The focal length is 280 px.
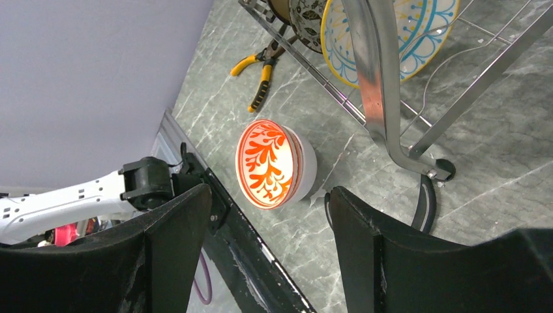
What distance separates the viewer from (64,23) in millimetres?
546

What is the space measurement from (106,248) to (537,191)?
0.995 ft

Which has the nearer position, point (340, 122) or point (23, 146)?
point (340, 122)

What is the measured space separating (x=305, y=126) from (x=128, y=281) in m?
0.361

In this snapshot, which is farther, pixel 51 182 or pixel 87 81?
pixel 51 182

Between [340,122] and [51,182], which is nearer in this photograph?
[340,122]

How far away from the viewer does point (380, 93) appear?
128 mm

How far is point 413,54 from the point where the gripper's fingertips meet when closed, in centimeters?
21.8

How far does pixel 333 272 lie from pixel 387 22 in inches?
12.73

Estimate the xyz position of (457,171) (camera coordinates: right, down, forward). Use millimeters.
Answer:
(172, 16, 275)

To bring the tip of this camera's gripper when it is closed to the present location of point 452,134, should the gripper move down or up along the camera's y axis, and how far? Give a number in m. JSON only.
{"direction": "up", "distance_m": 0.039}

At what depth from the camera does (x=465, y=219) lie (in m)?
0.265

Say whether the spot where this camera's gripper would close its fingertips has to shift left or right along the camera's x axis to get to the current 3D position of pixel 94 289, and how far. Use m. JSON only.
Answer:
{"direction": "left", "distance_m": 0.033}

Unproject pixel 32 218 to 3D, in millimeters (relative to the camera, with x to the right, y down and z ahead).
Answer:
(-386, 98, 433)

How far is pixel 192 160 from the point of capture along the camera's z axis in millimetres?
616

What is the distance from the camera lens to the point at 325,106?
1.296ft

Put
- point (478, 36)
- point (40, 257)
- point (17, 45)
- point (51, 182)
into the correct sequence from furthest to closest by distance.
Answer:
point (51, 182), point (17, 45), point (478, 36), point (40, 257)

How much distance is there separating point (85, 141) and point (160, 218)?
73.5 cm

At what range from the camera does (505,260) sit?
38 millimetres

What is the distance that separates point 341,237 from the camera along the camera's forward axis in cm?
12.1

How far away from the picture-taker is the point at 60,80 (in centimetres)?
59.0

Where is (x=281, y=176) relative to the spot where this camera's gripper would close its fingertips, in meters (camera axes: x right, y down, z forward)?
(0.005, 0.011, 0.253)

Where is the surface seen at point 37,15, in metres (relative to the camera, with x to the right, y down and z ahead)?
(-0.453, -0.259, 0.520)

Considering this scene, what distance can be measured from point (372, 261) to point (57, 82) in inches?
28.87

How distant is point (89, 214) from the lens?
0.461 m

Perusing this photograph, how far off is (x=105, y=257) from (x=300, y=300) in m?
0.375

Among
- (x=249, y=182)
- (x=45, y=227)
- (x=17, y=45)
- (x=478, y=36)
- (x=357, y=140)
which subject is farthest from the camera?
(x=17, y=45)
